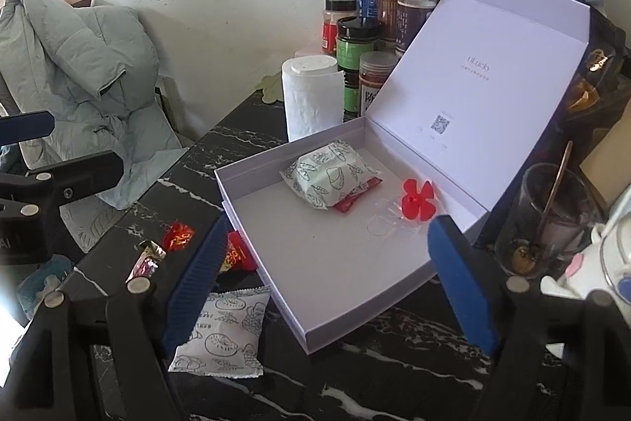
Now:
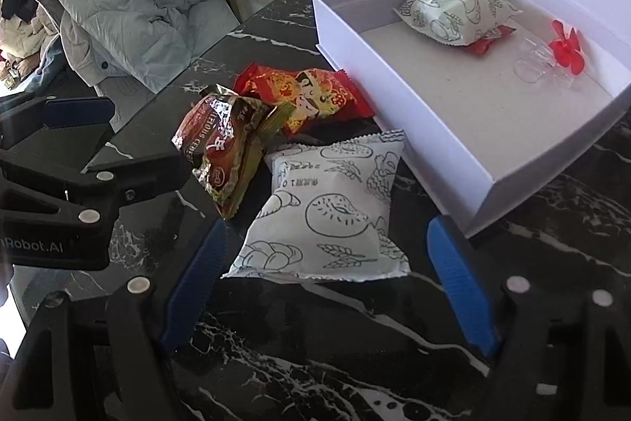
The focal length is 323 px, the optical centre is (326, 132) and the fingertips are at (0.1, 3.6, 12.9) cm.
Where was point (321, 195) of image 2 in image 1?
[212, 333]
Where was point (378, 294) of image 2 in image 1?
[255, 383]
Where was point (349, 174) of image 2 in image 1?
[229, 321]
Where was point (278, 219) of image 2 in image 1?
[191, 345]
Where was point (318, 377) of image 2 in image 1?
out of view
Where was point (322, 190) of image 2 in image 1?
[213, 331]
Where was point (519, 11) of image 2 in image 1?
[379, 172]
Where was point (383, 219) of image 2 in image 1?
[250, 344]
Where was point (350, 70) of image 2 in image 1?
[241, 232]
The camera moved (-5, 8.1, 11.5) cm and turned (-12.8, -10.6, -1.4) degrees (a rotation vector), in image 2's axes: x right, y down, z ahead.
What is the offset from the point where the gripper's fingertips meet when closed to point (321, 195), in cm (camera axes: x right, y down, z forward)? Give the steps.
In image 1: (212, 333)
Lens distortion: too large to triangulate
Depth: about 14.2 cm
Right of the camera = (x - centre x) * depth / focal length = (321 - 326) * 14.2 / 323 = -0.2 cm
Down from the camera = (y - centre y) * depth / focal length = (195 - 132) * 14.2 / 323 = 2.8 cm
Offset = (right, down, depth) - fingertips = (-0.2, 2.8, 14.2) - (0.1, 3.6, 12.9) = (-0.3, -0.8, 1.3) cm
Between the fingers? maybe
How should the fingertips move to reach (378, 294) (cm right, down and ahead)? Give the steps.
In image 1: (255, 383)
Lens distortion: too large to triangulate
Depth: about 15.4 cm
Right of the camera: about 2.8 cm
Down from the camera: about 8.5 cm
Offset = (right, down, depth) - fingertips = (2.8, 8.5, 15.4) - (0.1, 3.6, 12.9) = (2.7, 4.9, 2.5) cm
Between the fingers? no
